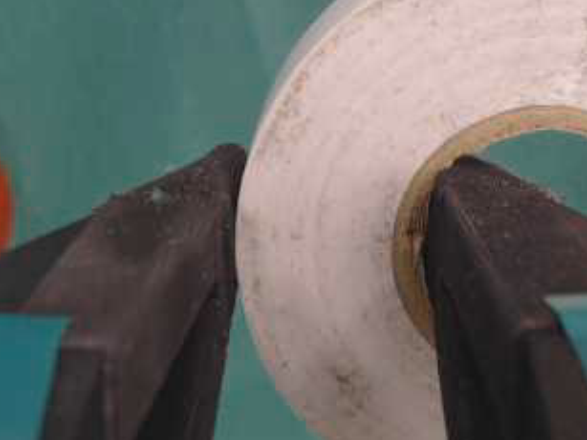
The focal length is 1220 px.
Which of these two is further from the camera: the point at (x=578, y=194), the point at (x=69, y=307)?
A. the point at (x=578, y=194)
B. the point at (x=69, y=307)

A

Determine whether the point at (x=259, y=284) or the point at (x=58, y=22) is closer to the camera.
A. the point at (x=259, y=284)
B. the point at (x=58, y=22)

A

What's the depth to the point at (x=98, y=83)?
A. 0.662 m
B. 0.376 m

B

